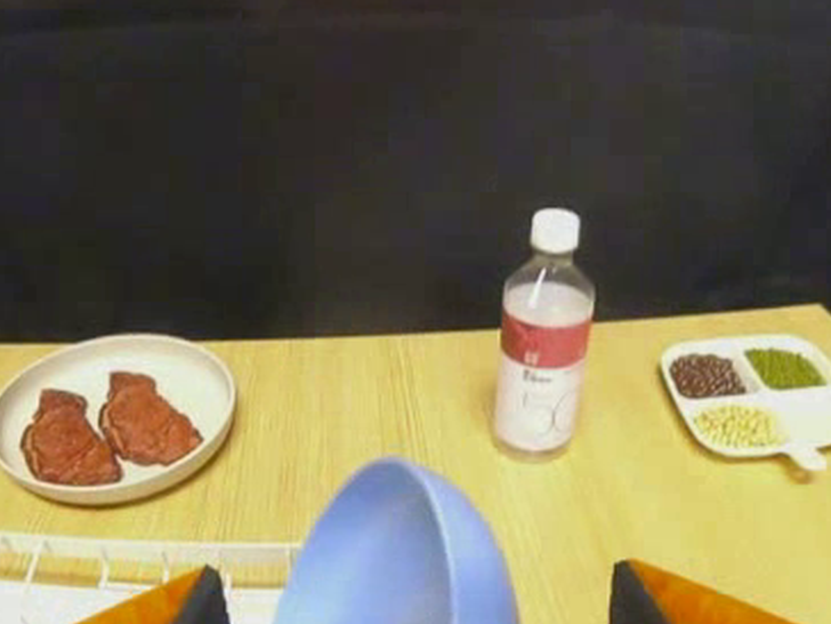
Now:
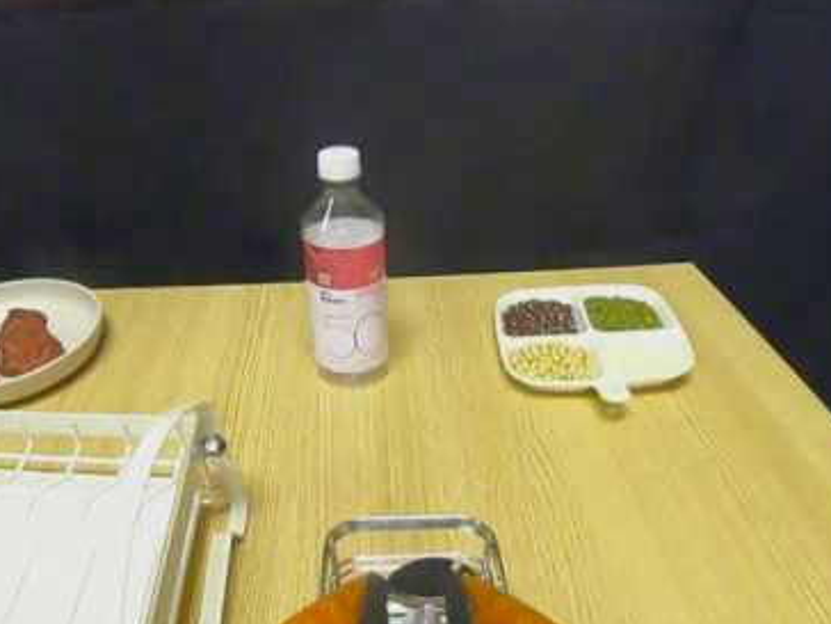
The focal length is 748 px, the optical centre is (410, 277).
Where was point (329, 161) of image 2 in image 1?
[544, 227]
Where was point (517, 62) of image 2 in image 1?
[663, 97]
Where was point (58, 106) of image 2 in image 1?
[148, 128]
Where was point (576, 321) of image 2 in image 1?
[743, 378]
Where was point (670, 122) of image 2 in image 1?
[801, 161]
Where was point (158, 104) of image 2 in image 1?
[270, 129]
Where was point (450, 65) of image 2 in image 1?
[597, 98]
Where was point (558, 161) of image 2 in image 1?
[693, 200]
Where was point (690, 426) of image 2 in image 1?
out of view
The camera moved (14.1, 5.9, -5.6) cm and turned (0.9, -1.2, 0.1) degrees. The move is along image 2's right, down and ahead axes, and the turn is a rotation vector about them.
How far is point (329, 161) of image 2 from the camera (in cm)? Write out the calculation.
Same point in image 1: (544, 227)
Lens distortion: too large to triangulate
Estimated depth ≈ 48.3 cm
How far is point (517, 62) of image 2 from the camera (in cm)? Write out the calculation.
Same point in image 1: (663, 97)
Lens distortion: too large to triangulate
Estimated depth ≈ 69.3 cm
